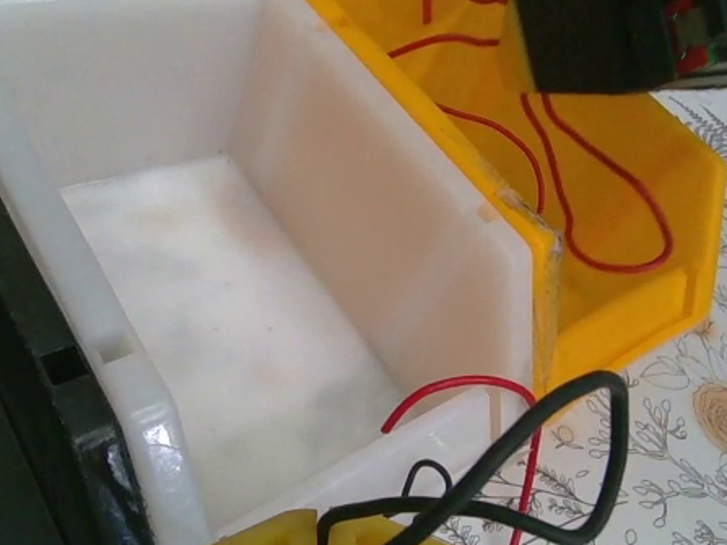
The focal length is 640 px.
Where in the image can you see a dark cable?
[613,448]

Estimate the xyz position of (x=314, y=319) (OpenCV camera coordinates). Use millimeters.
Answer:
(-19, 18, 237)

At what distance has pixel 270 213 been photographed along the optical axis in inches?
10.35

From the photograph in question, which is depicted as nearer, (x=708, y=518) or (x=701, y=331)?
(x=708, y=518)

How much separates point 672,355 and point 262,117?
0.21 metres

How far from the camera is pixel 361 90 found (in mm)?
207

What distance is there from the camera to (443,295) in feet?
0.66

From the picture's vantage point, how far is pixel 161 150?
254 millimetres

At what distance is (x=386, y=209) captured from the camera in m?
0.21

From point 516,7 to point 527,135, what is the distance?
0.271ft

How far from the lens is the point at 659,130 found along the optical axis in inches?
10.31

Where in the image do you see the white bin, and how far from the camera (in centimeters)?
[191, 293], 22.6 centimeters

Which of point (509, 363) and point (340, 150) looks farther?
point (340, 150)

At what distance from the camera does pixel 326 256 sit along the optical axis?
0.24 m

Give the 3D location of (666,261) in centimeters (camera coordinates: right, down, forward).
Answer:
(12.4, -0.4, 27.1)

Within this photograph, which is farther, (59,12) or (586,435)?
(586,435)

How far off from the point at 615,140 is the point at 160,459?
23.2 cm

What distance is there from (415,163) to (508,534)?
0.13 metres

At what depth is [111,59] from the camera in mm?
218
